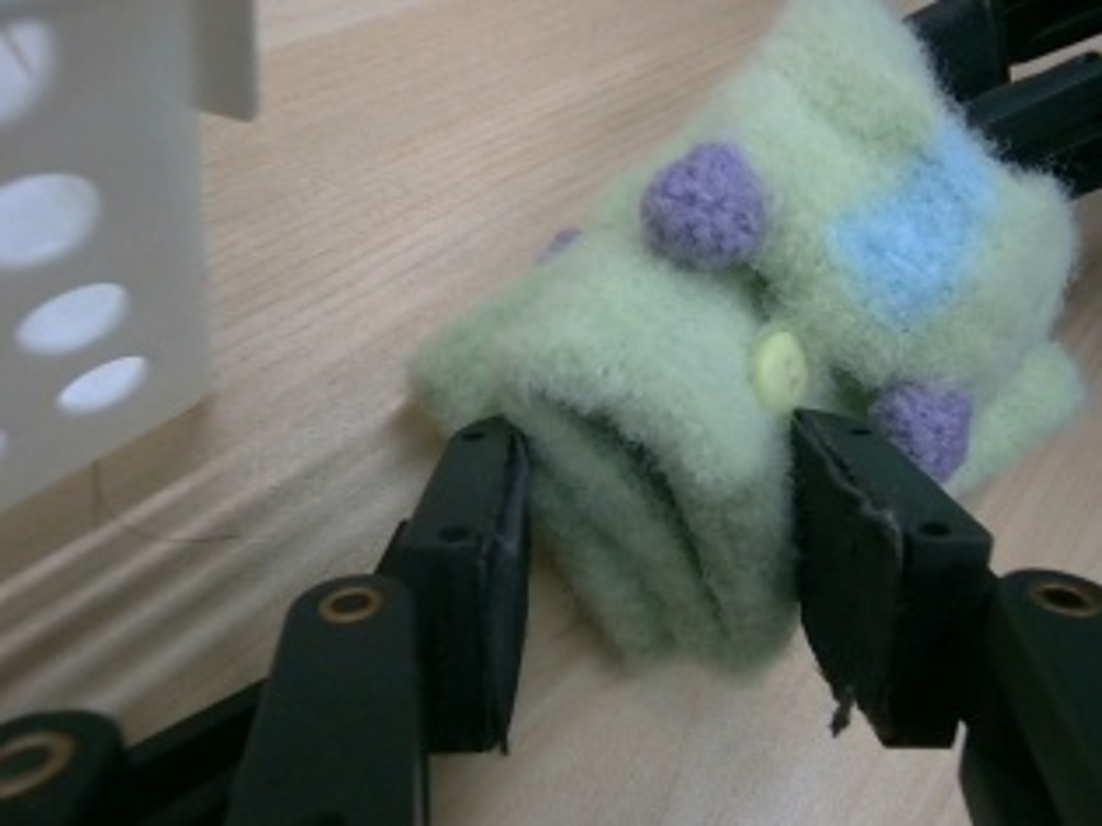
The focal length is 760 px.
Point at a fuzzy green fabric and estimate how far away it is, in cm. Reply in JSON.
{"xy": [862, 236], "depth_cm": 11.1}
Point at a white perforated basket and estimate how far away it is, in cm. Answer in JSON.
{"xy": [33, 257], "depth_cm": 5.7}
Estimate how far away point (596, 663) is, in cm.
11.2
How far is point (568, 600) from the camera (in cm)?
11.4
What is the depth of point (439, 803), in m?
0.097
